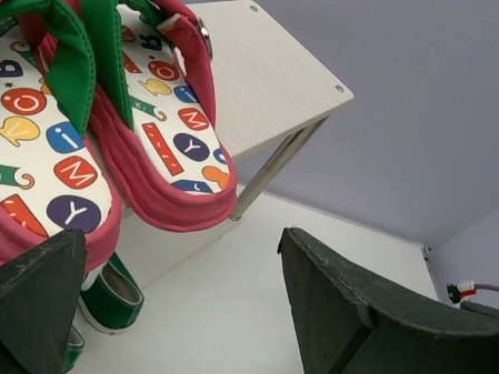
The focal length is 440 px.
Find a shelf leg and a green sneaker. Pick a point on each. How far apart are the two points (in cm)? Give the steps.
Shelf leg: pixel (255, 187), depth: about 66.1 cm
Green sneaker: pixel (111, 304), depth: about 47.5 cm
Gap across the image: about 22.2 cm
Depth gap = 66.1 - 47.5 = 18.6 cm
Straight-line distance = sqrt(gap across the image^2 + depth gap^2) = sqrt(22.2^2 + 18.6^2) = 29.0 cm
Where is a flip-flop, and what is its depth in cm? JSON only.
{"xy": [12, 170], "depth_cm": 21.6}
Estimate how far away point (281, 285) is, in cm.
75.6
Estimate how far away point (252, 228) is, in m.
0.811
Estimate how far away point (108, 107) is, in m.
0.276
